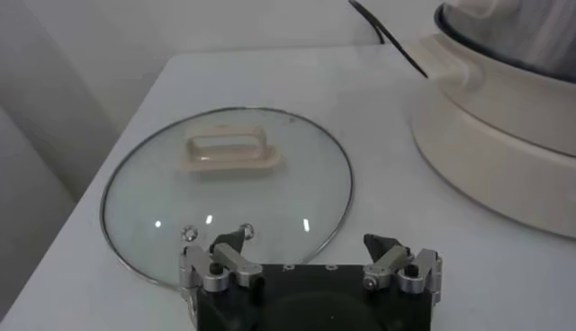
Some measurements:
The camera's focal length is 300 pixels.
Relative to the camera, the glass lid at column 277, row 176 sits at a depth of 13 inches.
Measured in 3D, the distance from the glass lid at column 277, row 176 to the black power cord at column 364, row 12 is 15 inches.
